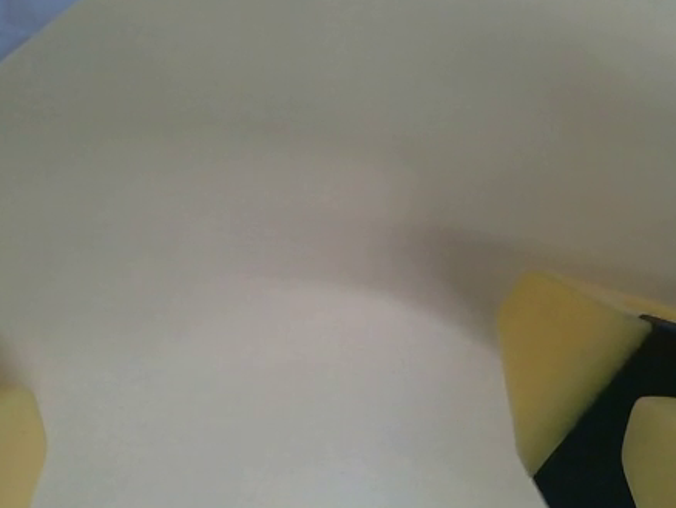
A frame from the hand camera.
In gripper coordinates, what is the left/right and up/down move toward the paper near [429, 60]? Move 0.9 inches right and 1.6 inches up.
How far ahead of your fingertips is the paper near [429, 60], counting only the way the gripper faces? Estimated 2.8 inches.
